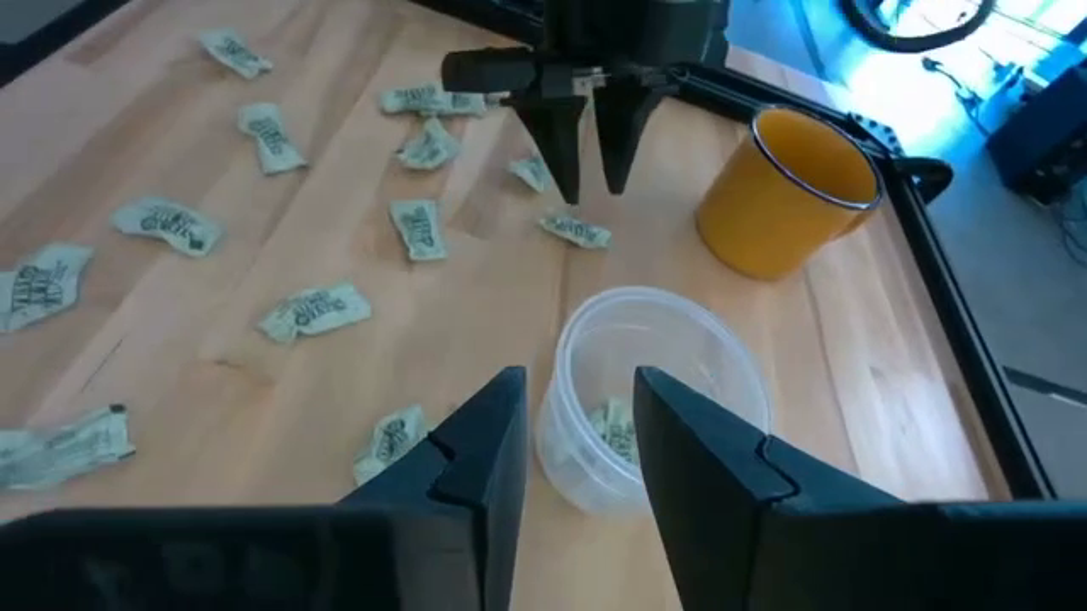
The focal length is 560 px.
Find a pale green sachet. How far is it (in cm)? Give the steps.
Location: (153, 218)
Edges: (121, 208), (216, 240)
Span in the image = √((216 − 121)² + (240 − 208)²) = 100 px
Actual span ≈ 5.6 cm
Depth = focal length × actual span ÷ span in the image = 560 × 5.6 ÷ 100 = 31.4 cm
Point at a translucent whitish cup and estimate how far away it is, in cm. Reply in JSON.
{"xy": [636, 328], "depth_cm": 29.5}
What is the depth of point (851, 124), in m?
0.63
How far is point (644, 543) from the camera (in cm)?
29.2
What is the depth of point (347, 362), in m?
0.30
